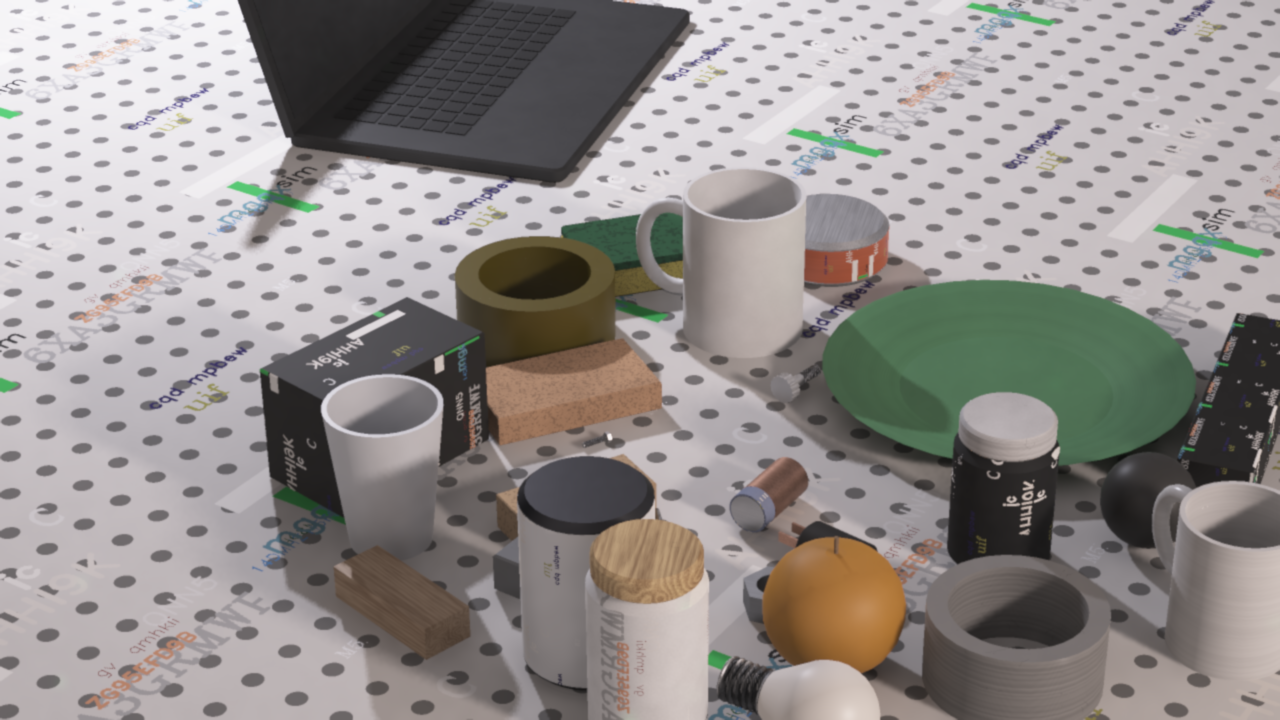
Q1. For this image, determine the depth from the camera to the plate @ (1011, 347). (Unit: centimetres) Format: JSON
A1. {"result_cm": 170}

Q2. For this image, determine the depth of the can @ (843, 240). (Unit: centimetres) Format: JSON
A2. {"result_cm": 177}

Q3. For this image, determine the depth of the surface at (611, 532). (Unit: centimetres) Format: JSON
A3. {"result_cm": 131}

